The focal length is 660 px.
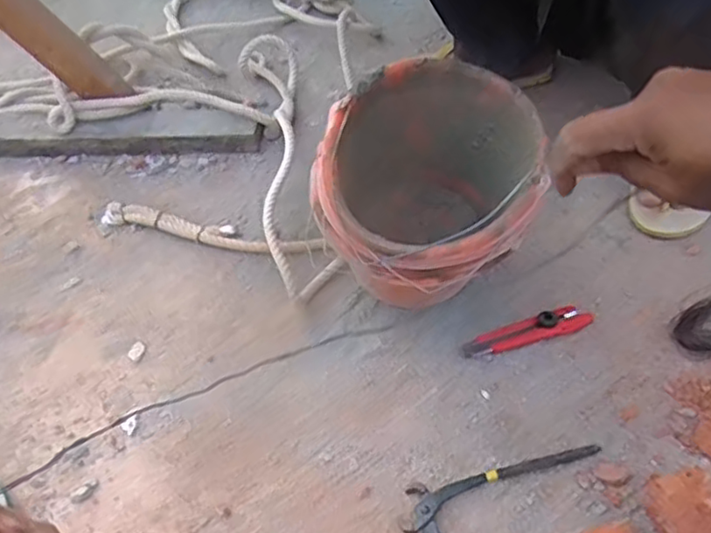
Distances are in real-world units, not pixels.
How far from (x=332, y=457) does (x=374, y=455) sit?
45 mm

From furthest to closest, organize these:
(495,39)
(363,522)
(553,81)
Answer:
(553,81) → (495,39) → (363,522)

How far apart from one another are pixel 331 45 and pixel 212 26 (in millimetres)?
219

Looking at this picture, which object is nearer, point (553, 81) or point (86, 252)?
point (86, 252)

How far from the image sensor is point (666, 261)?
786 millimetres

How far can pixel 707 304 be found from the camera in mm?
760

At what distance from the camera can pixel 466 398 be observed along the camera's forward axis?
71.5 cm

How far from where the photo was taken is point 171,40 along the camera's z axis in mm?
1065

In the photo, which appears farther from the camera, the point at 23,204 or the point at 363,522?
the point at 23,204

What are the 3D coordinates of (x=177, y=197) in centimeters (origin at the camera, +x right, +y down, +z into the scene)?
(-24.5, -9.6, 90.6)

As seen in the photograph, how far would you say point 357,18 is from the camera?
102.8 centimetres

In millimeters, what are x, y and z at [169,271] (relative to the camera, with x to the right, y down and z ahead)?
(-240, 6, 845)

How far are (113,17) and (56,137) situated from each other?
0.935 ft

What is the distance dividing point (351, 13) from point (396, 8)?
0.299ft

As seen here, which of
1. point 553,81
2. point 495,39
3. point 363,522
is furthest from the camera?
point 553,81

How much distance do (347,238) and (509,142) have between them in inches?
8.61

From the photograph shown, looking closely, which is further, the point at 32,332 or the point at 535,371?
the point at 32,332

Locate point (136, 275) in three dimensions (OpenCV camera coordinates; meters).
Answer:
(-0.283, 0.012, 0.849)

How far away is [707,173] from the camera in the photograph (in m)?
0.344

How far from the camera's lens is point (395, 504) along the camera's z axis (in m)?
0.664

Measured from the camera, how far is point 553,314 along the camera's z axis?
29.59 inches

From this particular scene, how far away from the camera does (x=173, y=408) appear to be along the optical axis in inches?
29.36

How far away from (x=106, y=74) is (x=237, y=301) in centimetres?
38.1
